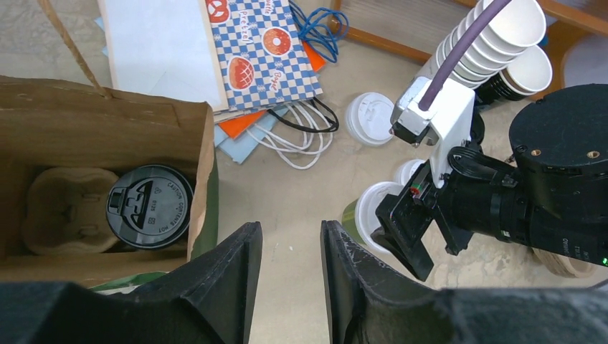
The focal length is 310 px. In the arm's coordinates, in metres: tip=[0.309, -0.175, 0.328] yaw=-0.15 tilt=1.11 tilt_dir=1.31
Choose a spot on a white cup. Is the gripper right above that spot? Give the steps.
White cup: at (513, 32)
Where the gripper would land: (253, 248)
Gap right in the picture ≈ 0.280 m
Gap up in the picture ≈ 0.248 m
Picture right, in the arm's axes = (cos(yaw), sin(yaw)) = (cos(-0.15), sin(-0.15)) = (0.989, -0.149)
Picture up, in the arm's axes = (-sin(yaw), cos(yaw)) = (0.149, 0.989)
Move = gap right × picture right + gap up × picture up = 0.280 × (0.989, -0.149) + 0.248 × (0.149, 0.989) = (0.314, 0.204) m
New position = tip + move = (0.309, -0.175) + (0.314, 0.204) = (0.623, 0.029) m
Distance to move = √(0.314² + 0.204²) = 0.374 m
Lined up (within 0.02 m)? 0.374 ≥ 0.02, so no
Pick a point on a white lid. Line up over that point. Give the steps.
White lid: at (366, 220)
Where the gripper would land: (253, 248)
Gap right in the picture ≈ 0.123 m
Gap up in the picture ≈ 0.031 m
Picture right, in the arm's axes = (cos(yaw), sin(yaw)) = (cos(-0.15), sin(-0.15)) = (0.989, -0.149)
Picture up, in the arm's axes = (-sin(yaw), cos(yaw)) = (0.149, 0.989)
Move = gap right × picture right + gap up × picture up = 0.123 × (0.989, -0.149) + 0.031 × (0.149, 0.989) = (0.126, 0.012) m
New position = tip + move = (0.309, -0.175) + (0.126, 0.012) = (0.435, -0.163) m
Distance to move = √(0.126² + 0.012²) = 0.127 m
Lined up before moving (within 0.02 m)? 0.127 ≥ 0.02, so no
